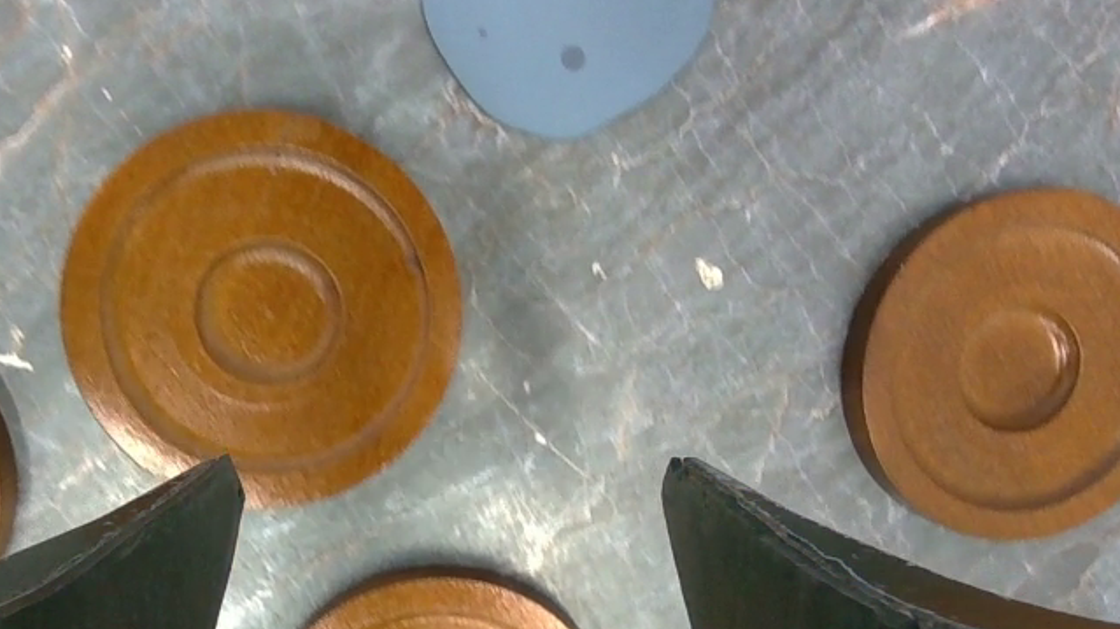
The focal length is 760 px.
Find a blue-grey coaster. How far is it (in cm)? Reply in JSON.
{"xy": [567, 39], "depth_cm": 21.4}
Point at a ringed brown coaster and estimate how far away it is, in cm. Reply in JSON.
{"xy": [1020, 340], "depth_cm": 23.4}
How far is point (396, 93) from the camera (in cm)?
21.4
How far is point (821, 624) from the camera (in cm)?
8.6
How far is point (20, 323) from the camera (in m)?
0.213
